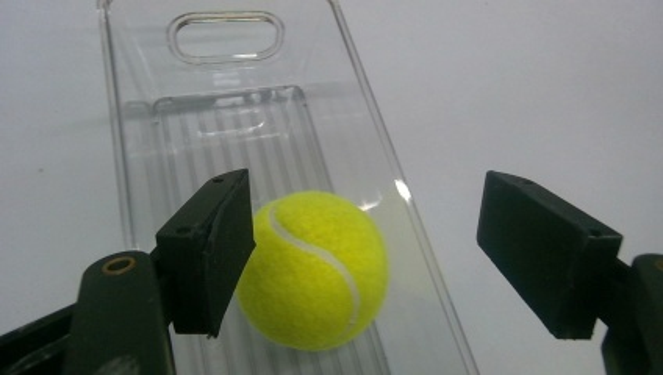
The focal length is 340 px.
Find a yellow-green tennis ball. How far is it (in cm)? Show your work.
Pixel: (311, 288)
Edge pixels: (297, 348), (334, 196)
Size in pixels = √((334 − 297)² + (348 − 196)²) = 156 px
True size ≈ 6.3 cm
Distance from the camera = focal length × true size ÷ size in pixels = 340 × 6.3 ÷ 156 = 13.7 cm
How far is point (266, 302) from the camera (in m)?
0.130
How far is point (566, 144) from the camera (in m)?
0.272
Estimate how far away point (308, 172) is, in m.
0.213
